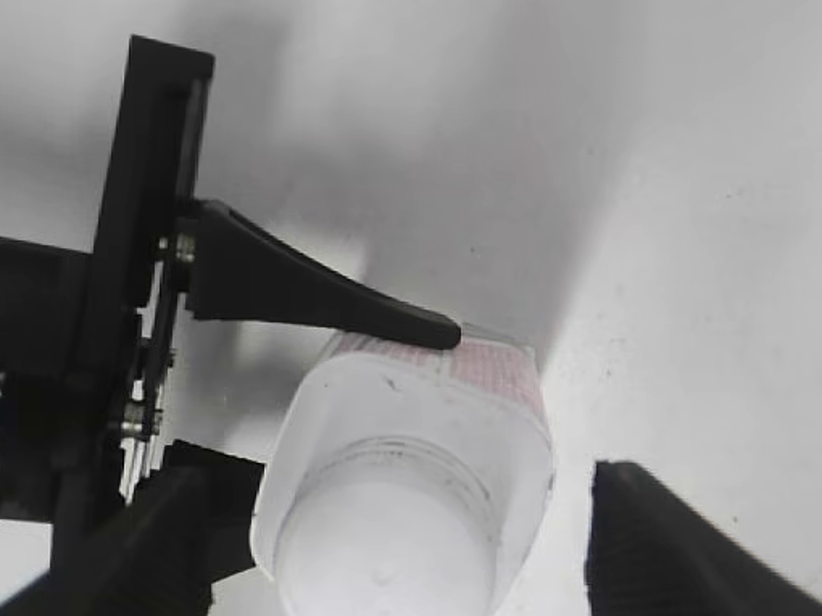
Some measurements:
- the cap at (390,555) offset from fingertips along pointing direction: 0.3 in.
